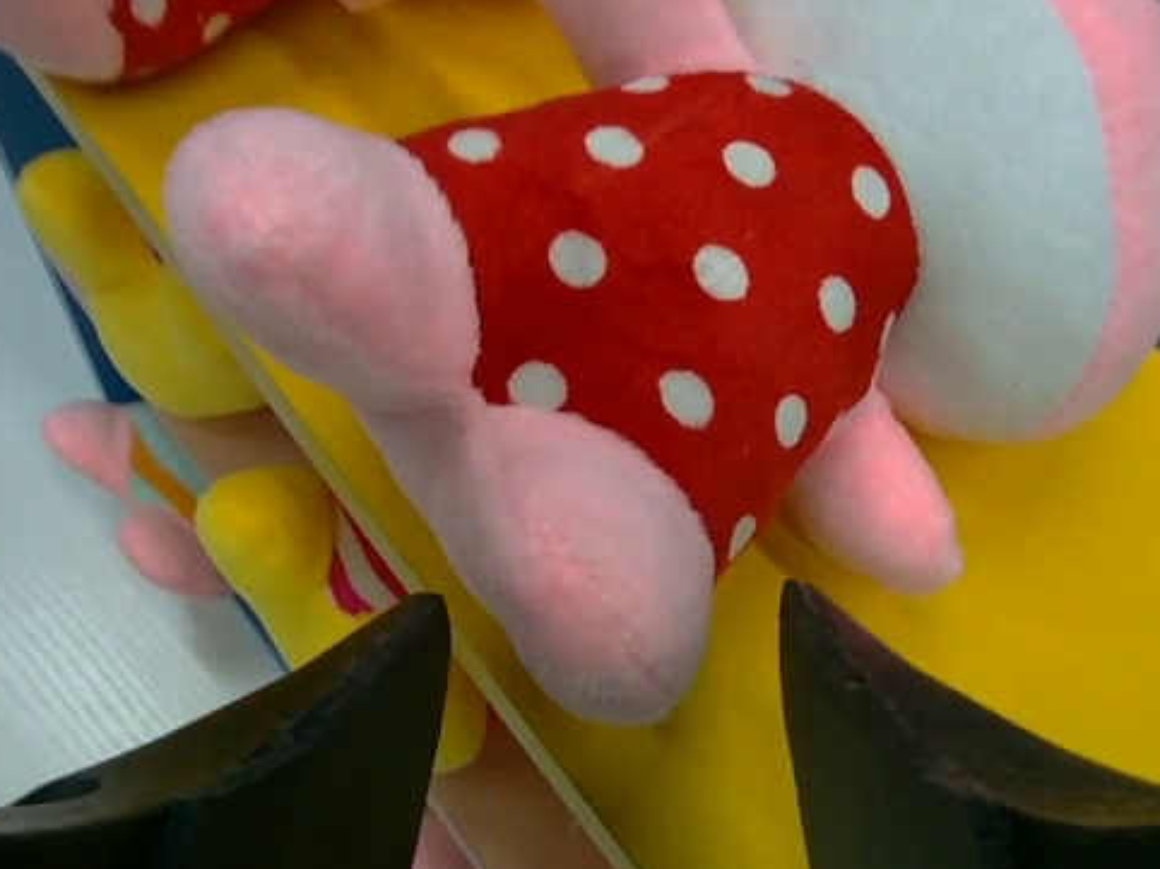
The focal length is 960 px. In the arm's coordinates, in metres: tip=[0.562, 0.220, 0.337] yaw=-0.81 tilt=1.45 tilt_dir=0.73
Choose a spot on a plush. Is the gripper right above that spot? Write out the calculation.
Plush: pixel (857, 203)
Going straight down, the gripper lands at: (611, 609)
Gap right in the image ~ 0.026 m
Gap up in the image ~ 0.052 m
Image right, in the arm's axes = (cos(yaw), sin(yaw)) = (cos(-0.81), sin(-0.81)) = (0.689, -0.724)
Image up, in the arm's axes = (-sin(yaw), cos(yaw)) = (0.724, 0.689)
Move = gap right * image right + gap up * image up = 0.026 * (0.689, -0.724) + 0.052 * (0.724, 0.689) = (0.056, 0.017) m
New position = tip + move = (0.562, 0.220) + (0.056, 0.017) = (0.618, 0.237) m
Distance to move = sqrt(0.056**2 + 0.017**2) = 0.059 m
Lined up (within 0.02 m)? 0.059 >= 0.02, so no
